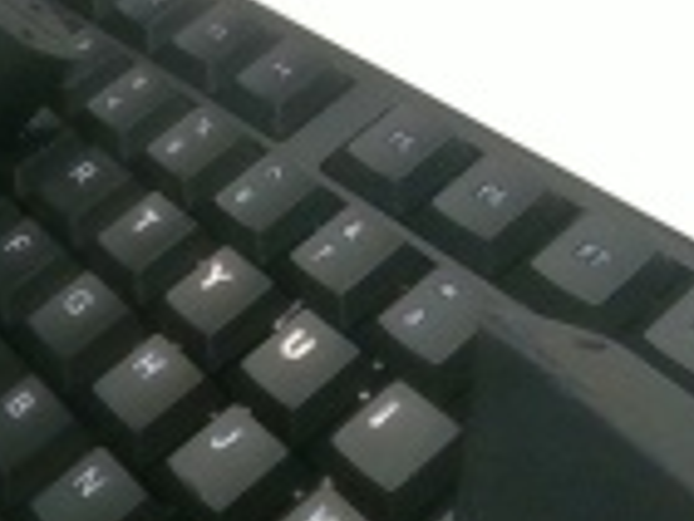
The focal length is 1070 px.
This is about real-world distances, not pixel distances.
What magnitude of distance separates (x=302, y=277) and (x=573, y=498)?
0.301ft

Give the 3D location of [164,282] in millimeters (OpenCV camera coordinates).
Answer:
(-31, 4, 180)

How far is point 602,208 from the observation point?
179 mm

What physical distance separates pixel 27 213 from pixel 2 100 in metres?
0.022

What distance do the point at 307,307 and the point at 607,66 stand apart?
8.9cm

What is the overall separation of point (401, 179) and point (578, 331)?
0.088 meters

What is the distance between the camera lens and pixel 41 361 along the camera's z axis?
17.3cm

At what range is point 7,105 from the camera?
0.192 m

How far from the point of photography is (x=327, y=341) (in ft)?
0.544

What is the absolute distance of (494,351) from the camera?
99mm

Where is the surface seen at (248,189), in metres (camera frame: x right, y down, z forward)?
(-0.017, -0.012, 0.186)

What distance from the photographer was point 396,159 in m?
0.187

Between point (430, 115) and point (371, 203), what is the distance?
19mm

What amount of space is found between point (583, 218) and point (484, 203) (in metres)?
0.014

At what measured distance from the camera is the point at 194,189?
18.9cm

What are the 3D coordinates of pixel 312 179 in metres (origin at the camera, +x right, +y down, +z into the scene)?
(-0.007, -0.014, 0.186)

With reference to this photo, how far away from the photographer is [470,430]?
0.103 metres

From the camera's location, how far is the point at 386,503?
151 millimetres
